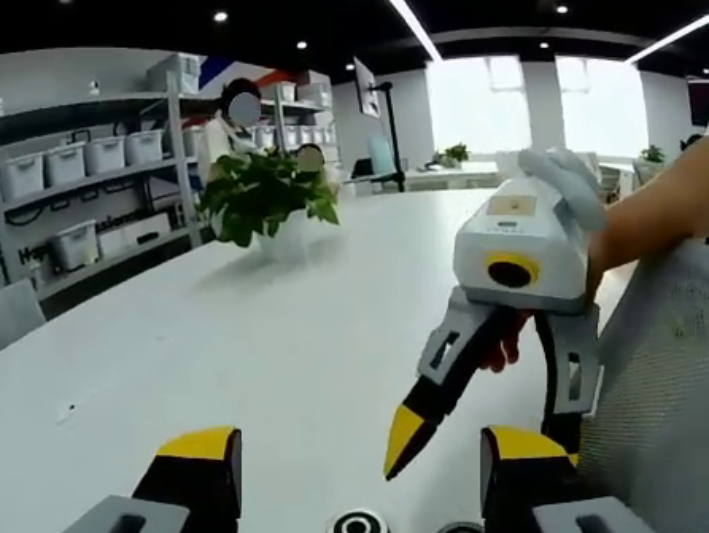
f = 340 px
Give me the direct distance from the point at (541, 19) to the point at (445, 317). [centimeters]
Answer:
around 528.5 centimeters
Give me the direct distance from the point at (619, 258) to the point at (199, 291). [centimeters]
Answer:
around 78.5 centimeters
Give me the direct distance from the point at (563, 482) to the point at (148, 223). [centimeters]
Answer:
around 274.3 centimeters
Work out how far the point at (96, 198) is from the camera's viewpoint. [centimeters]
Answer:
around 205.1 centimeters
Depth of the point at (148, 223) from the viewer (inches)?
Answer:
around 87.6 inches
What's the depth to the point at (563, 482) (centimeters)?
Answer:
around 6.2 centimeters
